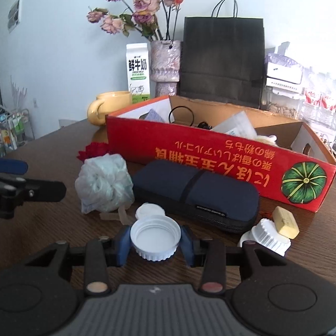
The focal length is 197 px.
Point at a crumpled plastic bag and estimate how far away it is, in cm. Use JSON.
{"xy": [104, 186], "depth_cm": 18.4}
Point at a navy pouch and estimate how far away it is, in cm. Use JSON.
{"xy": [195, 194], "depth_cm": 18.5}
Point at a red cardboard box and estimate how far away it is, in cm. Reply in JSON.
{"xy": [208, 157], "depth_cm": 23.2}
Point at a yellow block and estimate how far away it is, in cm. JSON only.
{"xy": [286, 221], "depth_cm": 14.5}
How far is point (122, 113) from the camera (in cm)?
30.6
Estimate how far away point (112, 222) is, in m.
0.194
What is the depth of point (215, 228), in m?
0.184
